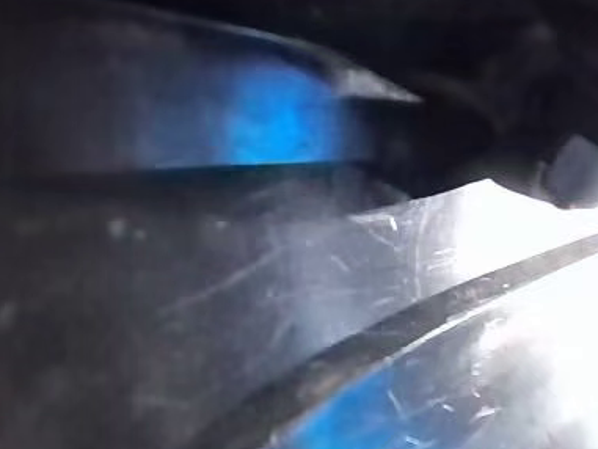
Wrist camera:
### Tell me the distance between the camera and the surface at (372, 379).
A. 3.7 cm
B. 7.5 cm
B

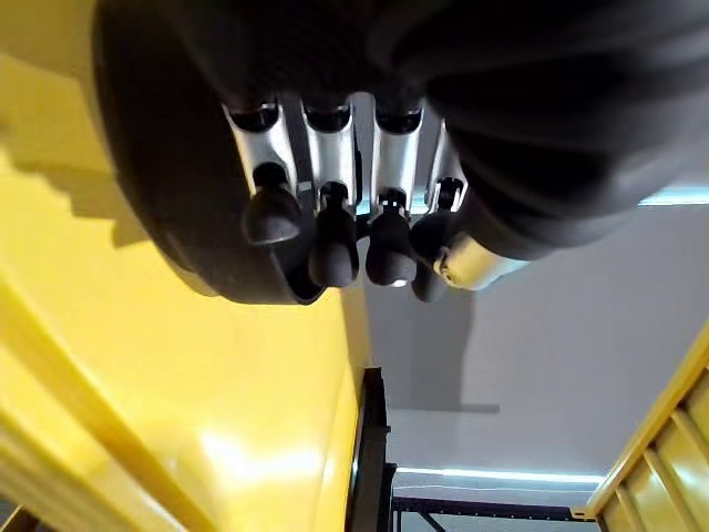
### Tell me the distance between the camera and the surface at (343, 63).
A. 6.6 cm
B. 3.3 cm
A

